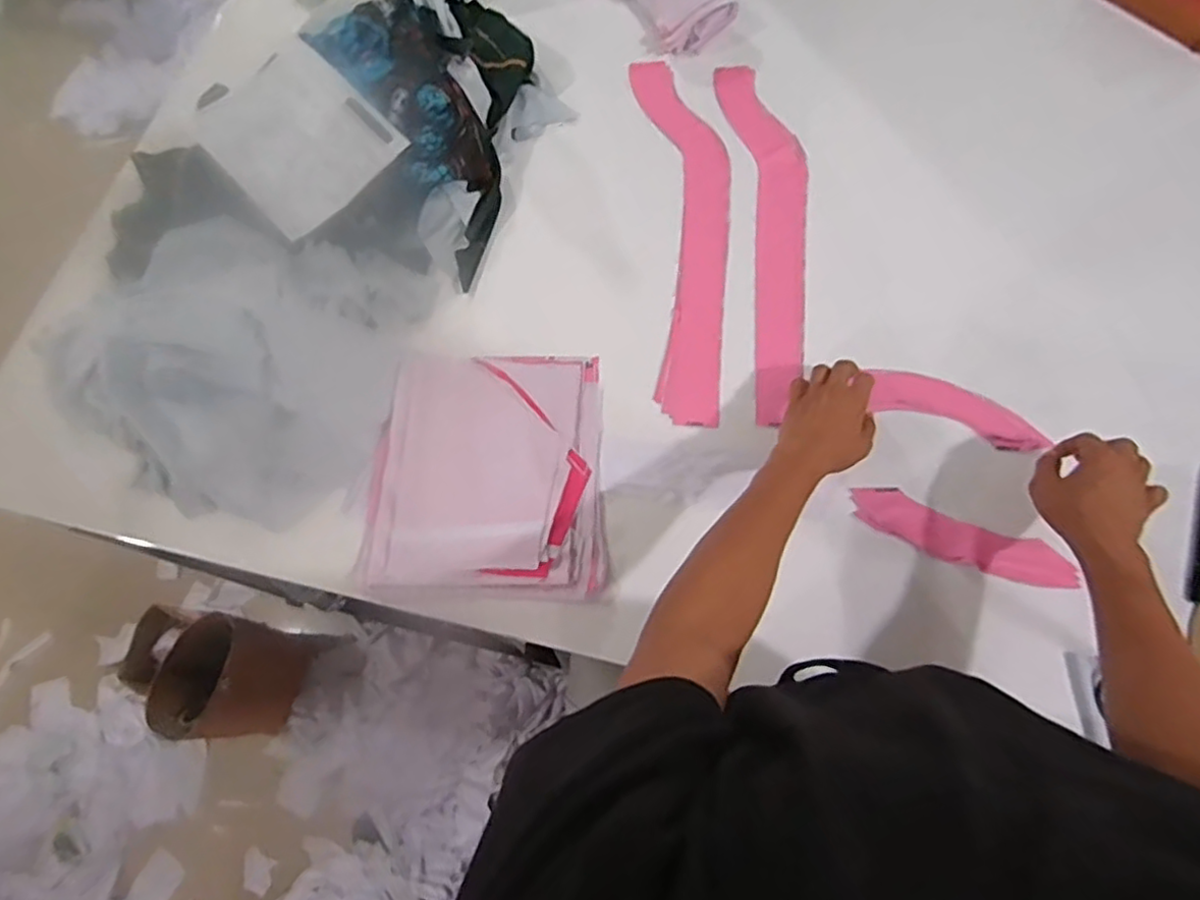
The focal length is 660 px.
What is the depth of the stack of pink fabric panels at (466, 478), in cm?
70.6
